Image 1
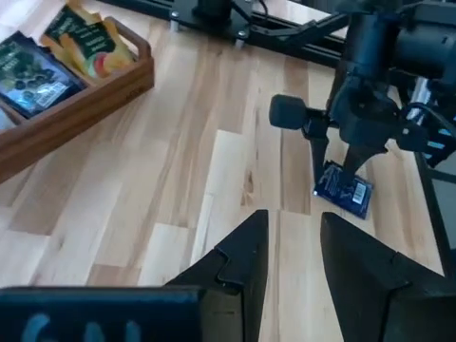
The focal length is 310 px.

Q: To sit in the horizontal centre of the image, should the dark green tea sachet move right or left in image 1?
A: Right.
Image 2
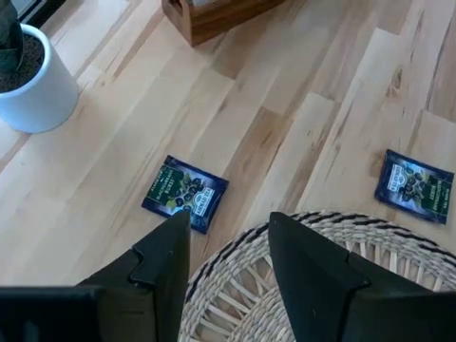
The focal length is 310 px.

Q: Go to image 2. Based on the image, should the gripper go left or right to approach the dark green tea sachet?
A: Right.
